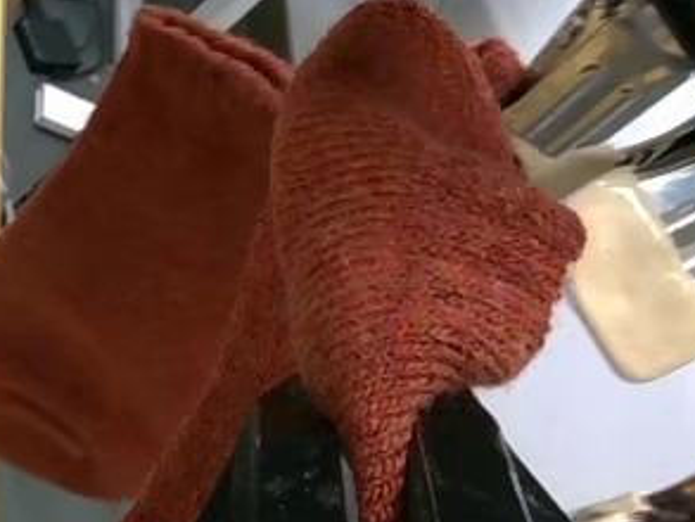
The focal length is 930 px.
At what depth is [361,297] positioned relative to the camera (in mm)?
83

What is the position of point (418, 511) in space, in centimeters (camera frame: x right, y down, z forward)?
(0.5, 1.9, 7.0)

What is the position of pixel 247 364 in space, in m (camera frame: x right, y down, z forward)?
(-0.011, 0.011, 0.098)

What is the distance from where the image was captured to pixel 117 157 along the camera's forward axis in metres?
0.173

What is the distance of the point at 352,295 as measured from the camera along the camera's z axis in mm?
83

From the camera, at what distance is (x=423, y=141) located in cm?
9.4

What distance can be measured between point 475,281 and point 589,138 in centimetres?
4.9

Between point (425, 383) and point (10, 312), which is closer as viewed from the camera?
point (425, 383)

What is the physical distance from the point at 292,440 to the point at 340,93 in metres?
0.042

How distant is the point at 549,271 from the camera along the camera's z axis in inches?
3.57

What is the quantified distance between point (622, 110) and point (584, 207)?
0.030 m

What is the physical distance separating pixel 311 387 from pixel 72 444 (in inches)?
7.15

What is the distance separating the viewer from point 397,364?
80 mm

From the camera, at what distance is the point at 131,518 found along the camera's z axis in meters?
0.101

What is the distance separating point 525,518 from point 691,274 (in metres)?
0.044

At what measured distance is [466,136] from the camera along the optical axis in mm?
98

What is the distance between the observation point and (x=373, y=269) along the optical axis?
0.277 feet

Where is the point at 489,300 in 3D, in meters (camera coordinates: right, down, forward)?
(0.013, 0.004, 0.086)
